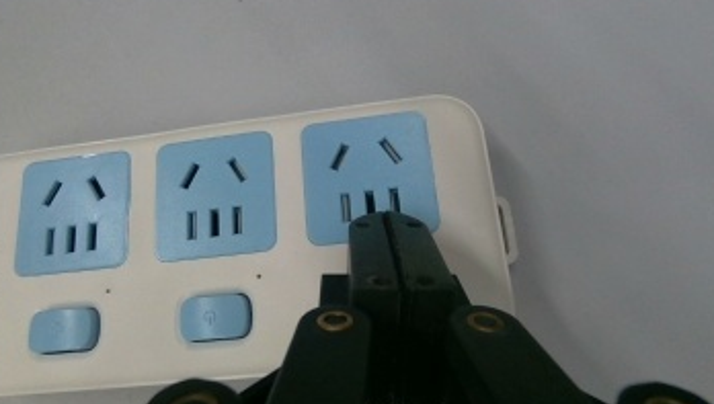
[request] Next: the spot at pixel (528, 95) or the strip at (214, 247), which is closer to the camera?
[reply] The strip at (214, 247) sits closer.
